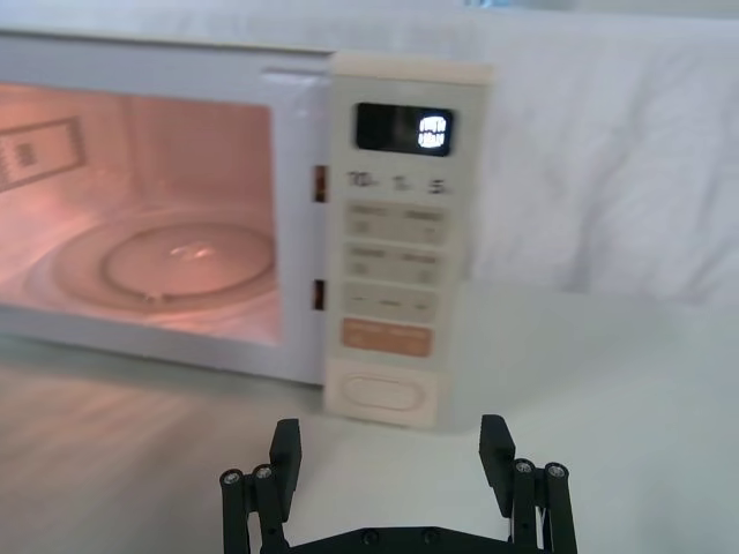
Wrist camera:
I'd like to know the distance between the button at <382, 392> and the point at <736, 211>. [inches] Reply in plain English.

In the real scene, the button at <382, 392> and the point at <736, 211> are separated by 20.0 in, point to point.

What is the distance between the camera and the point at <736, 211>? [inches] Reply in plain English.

The distance between the lens and the point at <736, 211> is 21.1 in.

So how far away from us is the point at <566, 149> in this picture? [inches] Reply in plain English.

Relative to the camera, the point at <566, 149> sits at a depth of 20.6 in.

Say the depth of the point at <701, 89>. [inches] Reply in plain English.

The point at <701, 89> lies at roughly 18.6 in from the camera.

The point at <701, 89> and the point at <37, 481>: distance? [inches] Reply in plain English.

Going straight from the point at <701, 89> to the point at <37, 481> covers 26.6 in.

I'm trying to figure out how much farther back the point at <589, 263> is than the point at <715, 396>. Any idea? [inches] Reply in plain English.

Compared with the point at <715, 396>, the point at <589, 263> is farther from the lens by 7.8 in.

